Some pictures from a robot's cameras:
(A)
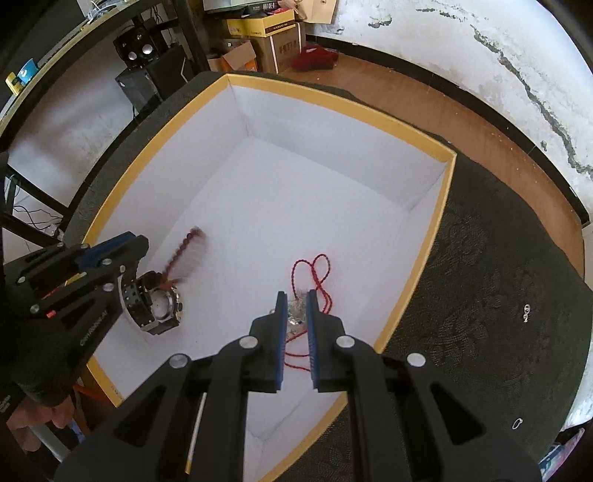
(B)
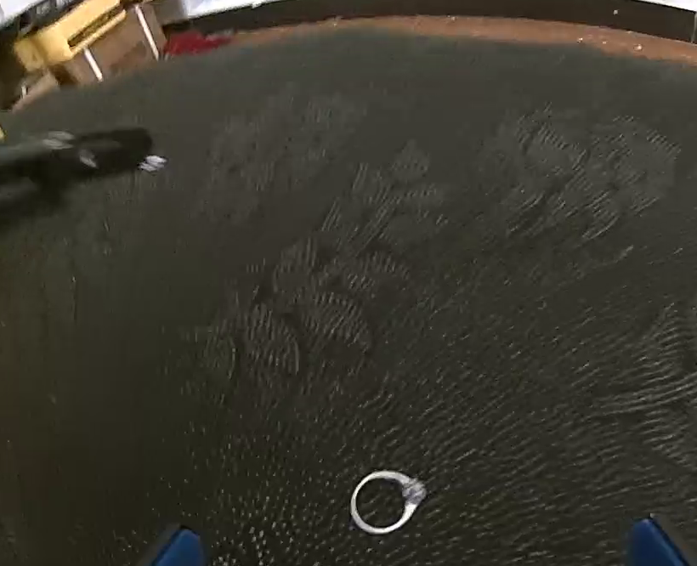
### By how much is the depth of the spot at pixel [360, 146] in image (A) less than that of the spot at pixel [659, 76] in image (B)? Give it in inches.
2.8

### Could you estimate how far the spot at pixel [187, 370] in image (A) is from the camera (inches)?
2.4

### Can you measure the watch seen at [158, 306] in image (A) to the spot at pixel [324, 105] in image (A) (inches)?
9.6

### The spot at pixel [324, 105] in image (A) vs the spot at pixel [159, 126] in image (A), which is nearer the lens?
spot at pixel [324, 105] in image (A)

